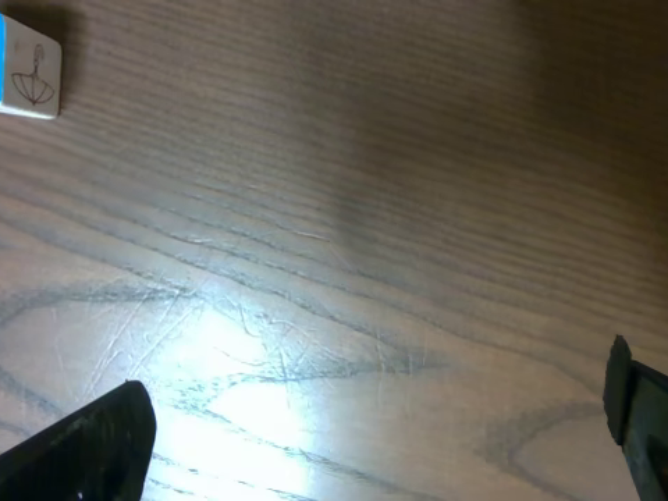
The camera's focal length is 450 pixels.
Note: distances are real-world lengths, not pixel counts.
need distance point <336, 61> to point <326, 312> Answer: 0.104 meters
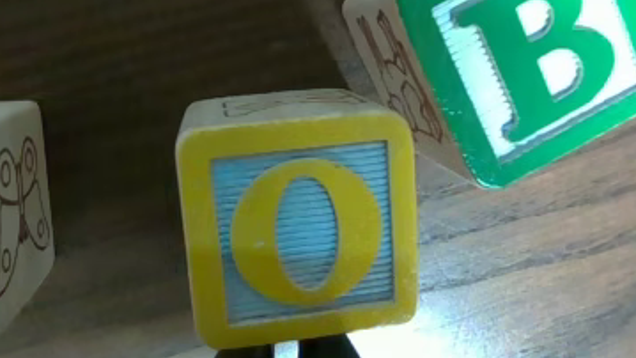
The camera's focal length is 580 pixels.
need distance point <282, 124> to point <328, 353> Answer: 0.032 meters
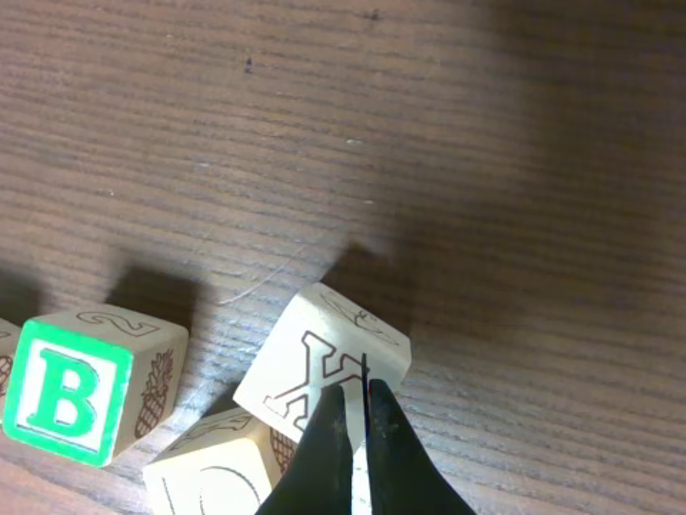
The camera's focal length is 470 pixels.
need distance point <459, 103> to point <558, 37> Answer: 0.031 meters
